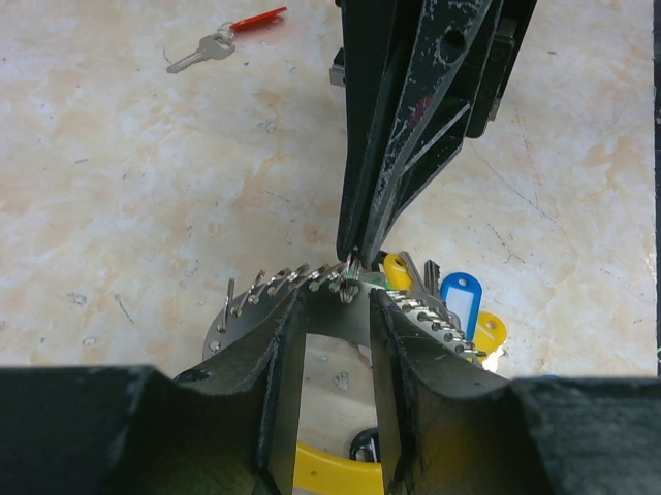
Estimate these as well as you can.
<question>How far forward of the tool tip is the red-tagged key, along the tool axis? A rough figure will do.</question>
<answer>0.25 m</answer>
<question>am I lined up on the red-tagged key to within 0.04 m
Write 1 for yes and 0 for no.</question>
<answer>0</answer>
